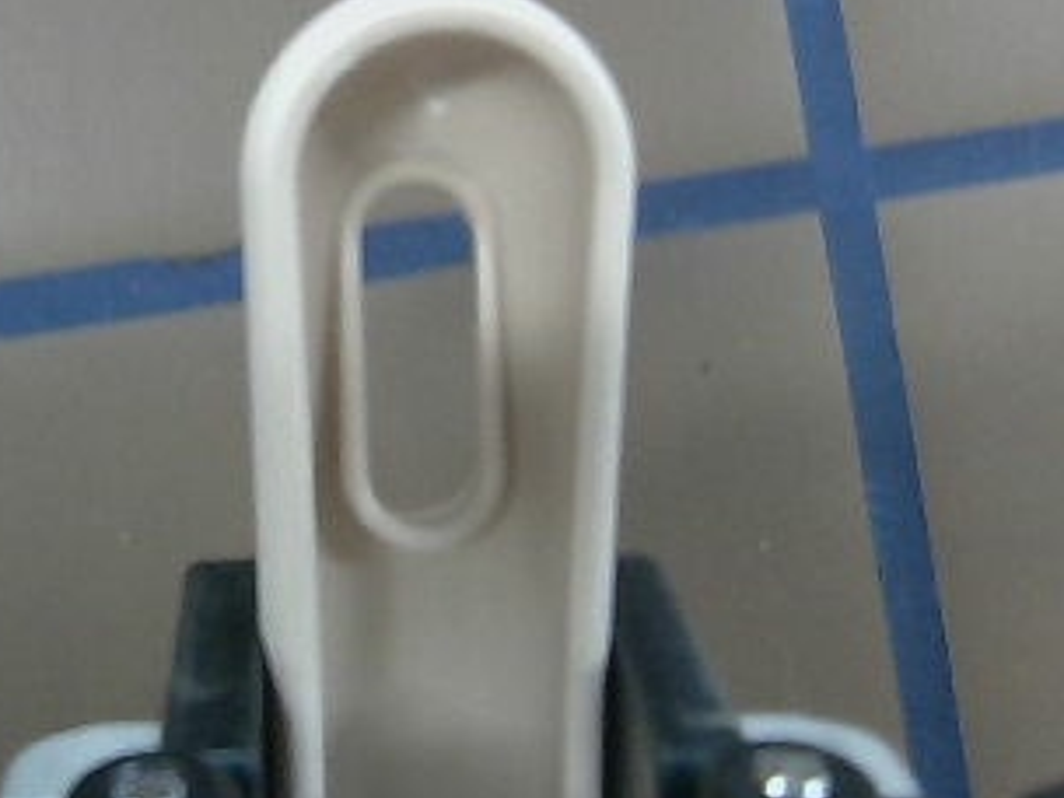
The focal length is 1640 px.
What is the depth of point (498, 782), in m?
0.153
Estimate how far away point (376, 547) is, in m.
0.153
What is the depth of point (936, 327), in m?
0.280
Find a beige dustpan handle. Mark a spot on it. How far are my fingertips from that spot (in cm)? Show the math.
Where the fingertips would meet: pixel (428, 637), depth ≈ 15.9 cm
Beige dustpan handle: pixel (435, 638), depth ≈ 15.5 cm
Forward = object depth - fingertip depth = 15.5 - 15.9 = -0.4 cm
Right of the fingertips ≈ 0.0 cm
Down from the fingertips ≈ -0.1 cm
Total distance = √(forward² + right² + down²) = √((-0.4)² + 0.0² + (-0.1)²) = 0.4 cm
